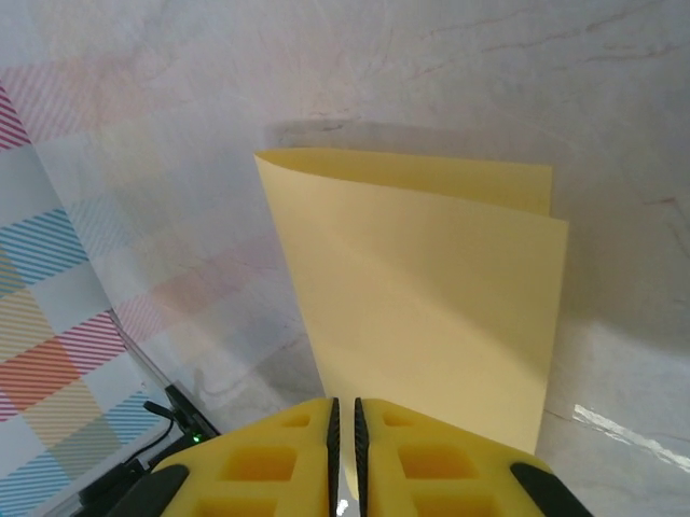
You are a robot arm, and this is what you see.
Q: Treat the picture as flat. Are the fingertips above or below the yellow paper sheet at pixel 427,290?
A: Below
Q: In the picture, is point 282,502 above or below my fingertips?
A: Below
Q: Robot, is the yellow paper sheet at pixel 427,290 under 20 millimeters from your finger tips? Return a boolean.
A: False
